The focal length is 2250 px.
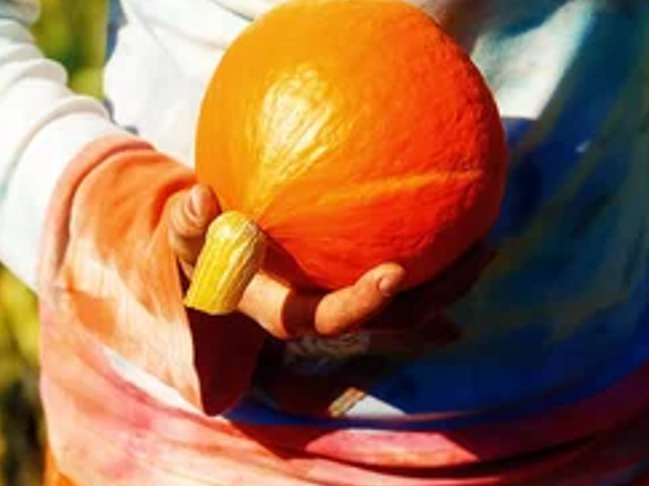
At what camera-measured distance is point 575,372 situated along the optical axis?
136 cm

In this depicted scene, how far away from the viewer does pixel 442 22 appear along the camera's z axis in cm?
124

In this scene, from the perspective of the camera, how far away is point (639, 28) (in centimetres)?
130

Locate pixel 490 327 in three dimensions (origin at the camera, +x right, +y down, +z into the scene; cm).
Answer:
(10, 5, 131)

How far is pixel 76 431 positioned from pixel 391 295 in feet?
1.11

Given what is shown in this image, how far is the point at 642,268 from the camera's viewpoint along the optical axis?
1.41m

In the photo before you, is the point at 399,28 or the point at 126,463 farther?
the point at 126,463

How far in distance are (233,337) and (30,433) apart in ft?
3.50

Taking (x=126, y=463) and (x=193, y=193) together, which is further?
(x=126, y=463)

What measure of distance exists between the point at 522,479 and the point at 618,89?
0.79 ft

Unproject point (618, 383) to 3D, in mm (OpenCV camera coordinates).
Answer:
(181, 86, 1390)

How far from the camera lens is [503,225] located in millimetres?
1288

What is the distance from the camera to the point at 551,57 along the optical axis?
1.26 m

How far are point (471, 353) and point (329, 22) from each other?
0.26 m

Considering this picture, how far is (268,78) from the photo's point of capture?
1.14 m

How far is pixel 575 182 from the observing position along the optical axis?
130 cm

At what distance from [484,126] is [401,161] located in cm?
5

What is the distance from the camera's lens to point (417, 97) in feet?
3.71

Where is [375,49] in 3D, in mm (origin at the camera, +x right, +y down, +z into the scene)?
(25, -97, 1123)

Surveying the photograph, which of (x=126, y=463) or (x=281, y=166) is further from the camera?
(x=126, y=463)

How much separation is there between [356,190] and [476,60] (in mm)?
156
